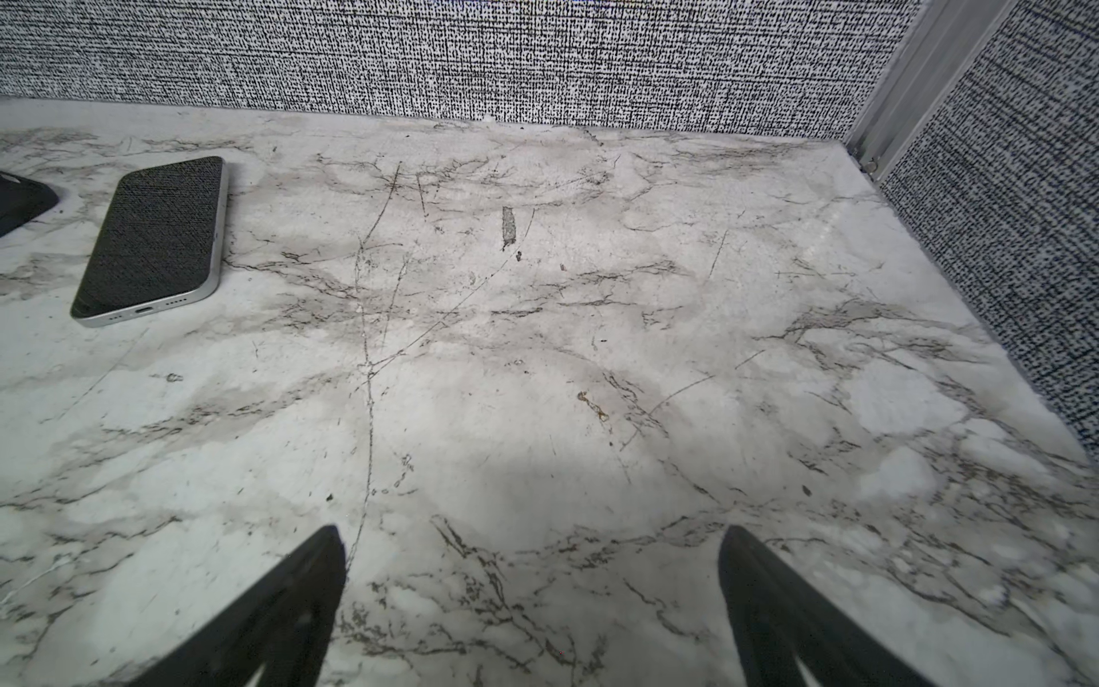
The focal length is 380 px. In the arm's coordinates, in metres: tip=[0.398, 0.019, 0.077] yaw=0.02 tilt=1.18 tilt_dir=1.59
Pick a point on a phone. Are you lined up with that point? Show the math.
Phone: pixel (154, 263)
Where the gripper would land if lowered vertically: (527, 597)
Offset right in the image: about -0.232 m
Offset up in the image: about 0.163 m
Image right, in the arm's axes = (cos(yaw), sin(yaw)) = (cos(0.02), sin(0.02)) = (1.000, 0.020)
Image up, in the arm's axes = (-sin(yaw), cos(yaw)) = (-0.020, 1.000)
Move = offset right * image right + offset up * image up = -0.232 * (1.000, 0.020) + 0.163 * (-0.020, 1.000) = (-0.235, 0.158) m
Goal = tip + move = (0.398, 0.019) + (-0.235, 0.158) = (0.163, 0.177) m
Length of the move = sqrt((-0.235)^2 + 0.158^2) = 0.283 m
Lined up (within 0.02 m)? 0.283 >= 0.02, so no
